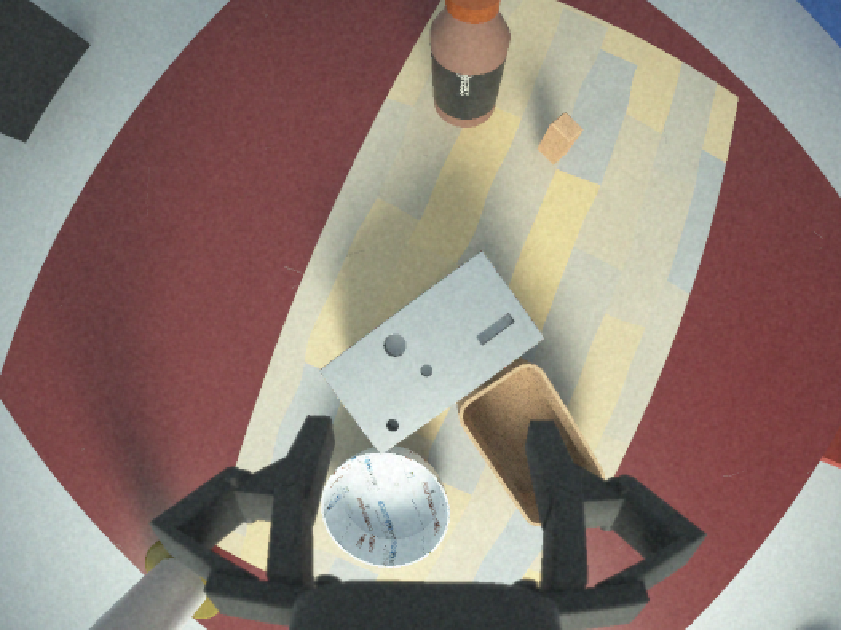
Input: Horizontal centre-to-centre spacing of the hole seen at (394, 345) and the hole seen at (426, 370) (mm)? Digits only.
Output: 23
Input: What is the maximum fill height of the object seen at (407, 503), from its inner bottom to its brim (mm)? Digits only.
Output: 34
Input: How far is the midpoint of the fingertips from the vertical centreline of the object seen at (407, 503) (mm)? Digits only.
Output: 109
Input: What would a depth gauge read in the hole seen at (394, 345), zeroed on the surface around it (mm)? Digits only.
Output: 11
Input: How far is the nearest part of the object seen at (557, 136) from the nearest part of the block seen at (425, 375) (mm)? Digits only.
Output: 104
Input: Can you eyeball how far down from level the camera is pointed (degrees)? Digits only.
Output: 87
